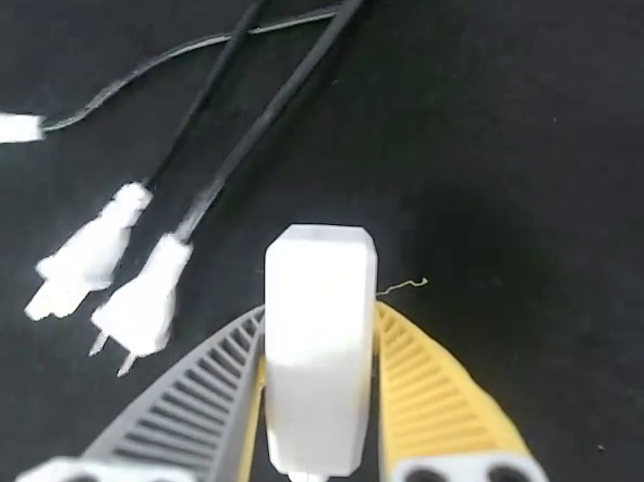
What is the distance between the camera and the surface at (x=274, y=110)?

about 175 mm

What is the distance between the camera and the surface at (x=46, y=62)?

about 199 mm

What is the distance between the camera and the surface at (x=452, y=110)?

about 171 mm

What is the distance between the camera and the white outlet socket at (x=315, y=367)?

about 109 mm

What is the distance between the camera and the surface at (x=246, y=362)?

about 105 mm

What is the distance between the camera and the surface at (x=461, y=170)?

about 169 mm

